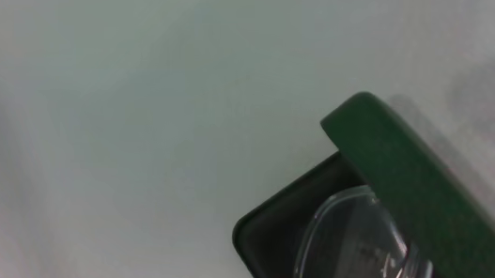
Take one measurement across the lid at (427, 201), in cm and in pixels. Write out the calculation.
Actual span ~ 1.9 cm
Edge pixels: (398, 226), (453, 180)
Span in pixels = sqrt((453 - 398)**2 + (226 - 180)**2) = 72 px
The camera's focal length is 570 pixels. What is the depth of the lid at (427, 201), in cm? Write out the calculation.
Depth = focal length * actual span / span in pixels = 570 * 1.9 / 72 = 15.0 cm
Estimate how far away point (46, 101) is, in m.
0.277
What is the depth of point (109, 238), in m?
0.248
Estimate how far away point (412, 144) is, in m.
0.156
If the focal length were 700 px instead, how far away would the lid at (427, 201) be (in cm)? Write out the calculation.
Depth = focal length * actual span / span in pixels = 700 * 1.9 / 72 = 18.5 cm
